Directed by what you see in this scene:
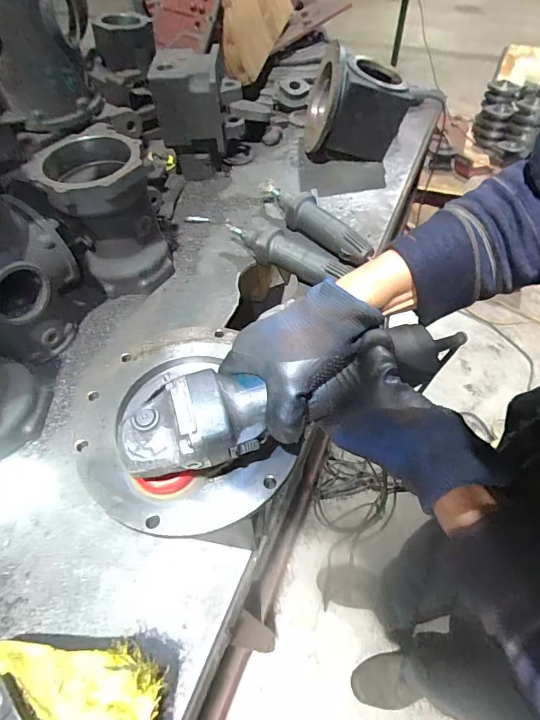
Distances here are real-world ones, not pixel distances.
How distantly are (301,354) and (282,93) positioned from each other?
1075mm

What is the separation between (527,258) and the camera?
12.46 inches

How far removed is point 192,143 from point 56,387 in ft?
1.972

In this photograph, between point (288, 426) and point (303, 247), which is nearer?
point (288, 426)

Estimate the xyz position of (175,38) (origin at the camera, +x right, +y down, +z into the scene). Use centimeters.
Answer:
(-23.5, -79.7, 103.9)

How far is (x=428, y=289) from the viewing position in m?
0.330

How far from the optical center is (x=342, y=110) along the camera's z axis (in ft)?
2.912

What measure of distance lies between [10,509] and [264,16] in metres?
1.260

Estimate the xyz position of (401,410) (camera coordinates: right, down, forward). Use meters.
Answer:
(0.094, 0.036, 0.299)

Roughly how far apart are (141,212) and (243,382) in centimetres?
51.3

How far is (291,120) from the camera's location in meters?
1.091

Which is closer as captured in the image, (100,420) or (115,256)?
(100,420)

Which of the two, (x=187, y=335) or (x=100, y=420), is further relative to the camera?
(x=187, y=335)

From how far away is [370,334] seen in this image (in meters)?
0.333

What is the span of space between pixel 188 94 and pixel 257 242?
0.355 meters

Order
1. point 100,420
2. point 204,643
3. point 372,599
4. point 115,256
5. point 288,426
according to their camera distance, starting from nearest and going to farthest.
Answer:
point 288,426
point 100,420
point 204,643
point 115,256
point 372,599

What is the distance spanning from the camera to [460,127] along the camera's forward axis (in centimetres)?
176.6

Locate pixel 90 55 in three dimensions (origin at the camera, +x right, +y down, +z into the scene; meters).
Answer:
(-0.407, -0.690, 0.950)

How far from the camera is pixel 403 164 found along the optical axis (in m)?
1.002

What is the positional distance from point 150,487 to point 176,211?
71.1 centimetres

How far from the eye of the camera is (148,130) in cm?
100.8

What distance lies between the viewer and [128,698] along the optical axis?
38.8 cm

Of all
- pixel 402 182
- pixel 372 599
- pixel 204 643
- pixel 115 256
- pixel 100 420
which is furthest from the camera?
pixel 372 599
